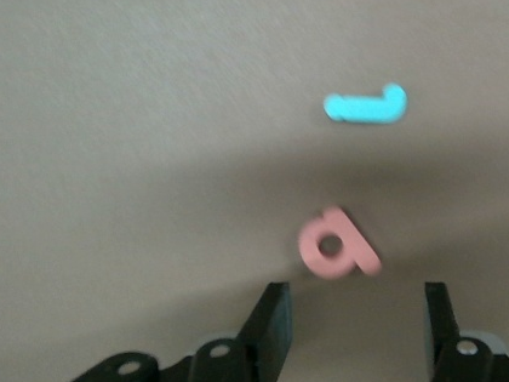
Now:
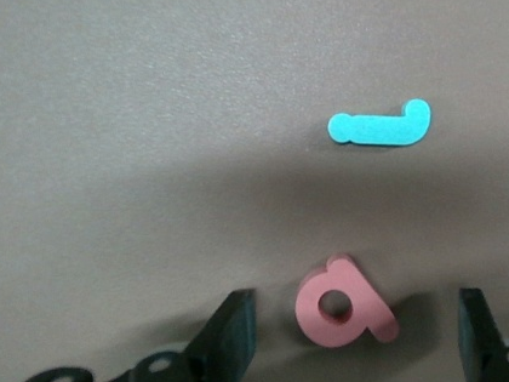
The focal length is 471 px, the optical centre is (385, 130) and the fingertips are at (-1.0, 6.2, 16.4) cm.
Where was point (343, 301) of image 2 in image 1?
[337, 244]
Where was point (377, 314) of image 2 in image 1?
[364, 254]
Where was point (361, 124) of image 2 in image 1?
[352, 106]
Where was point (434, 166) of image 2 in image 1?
[409, 145]
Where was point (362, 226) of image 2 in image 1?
[352, 185]
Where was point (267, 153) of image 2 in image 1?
[277, 128]
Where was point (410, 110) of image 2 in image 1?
[390, 95]
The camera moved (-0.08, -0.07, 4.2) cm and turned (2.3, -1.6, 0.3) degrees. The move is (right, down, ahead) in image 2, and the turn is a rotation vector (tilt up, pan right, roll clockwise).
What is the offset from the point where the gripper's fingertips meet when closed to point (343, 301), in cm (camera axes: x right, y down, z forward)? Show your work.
Match in image 1: (337, 244)
Lens distortion: small
Corrected for the turn = (337, 244) rotated by (-2.3, 1.6, -0.3) degrees = (350, 264)
Parallax in y = 264 - 301 = -37 px
Pixels from centre = 264 - 130 = 134 px
Depth = (focal length * move down - pixels from centre * move ahead) / parallax = (471 * (-0.07) - 134 * 4.2) / (-37) = (-32.97 - 562.8) / (-37) = -595.77 / (-37) = 16.1 cm
Right of the camera = (x - centre x) * depth / focal length = (343 - 385) * 16.1 / 471 = -1.4 cm
Down from the camera = (y - centre y) * depth / focal length = (301 - 130) * 16.1 / 471 = 5.8 cm
Offset = (right, down, depth) - fingertips = (-1.4, 5.8, 16.1) - (-1.0, 6.2, 16.4) = (-0.4, -0.4, -0.3) cm
Between the fingers? yes
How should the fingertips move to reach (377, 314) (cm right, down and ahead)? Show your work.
Match in image 1: (364, 254)
Lens distortion: small
Corrected for the turn = (364, 254) rotated by (-2.3, 1.6, -0.3) degrees = (378, 274)
Parallax in y = 274 - 314 = -40 px
Pixels from centre = 274 - 130 = 144 px
Depth = (focal length * move down - pixels from centre * move ahead) / parallax = (471 * (-0.07) - 144 * 4.2) / (-40) = (-32.97 - 604.8) / (-40) = -637.77 / (-40) = 15.9 cm
Right of the camera = (x - centre x) * depth / focal length = (377 - 385) * 15.9 / 471 = -0.3 cm
Down from the camera = (y - centre y) * depth / focal length = (314 - 130) * 15.9 / 471 = 6.2 cm
Offset = (right, down, depth) - fingertips = (-0.3, 6.2, 15.9) - (-1.0, 6.2, 16.4) = (0.7, 0.0, -0.5) cm
Between the fingers? yes
